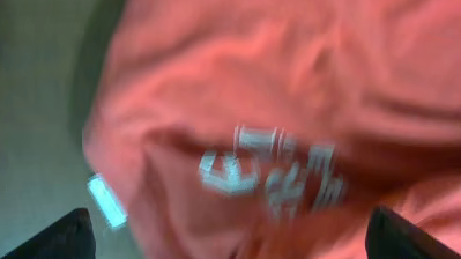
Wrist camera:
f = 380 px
### To line the hand up with the red fabric at (362, 17), how far left or right, and how far up or down?
Options: 8 centimetres left; 1 centimetre up | 8 centimetres right; 1 centimetre up
8 centimetres right; 1 centimetre up

### From where this photo was taken, how far away is the red fabric at (362, 17)?
Options: 15 centimetres | 24 centimetres
24 centimetres

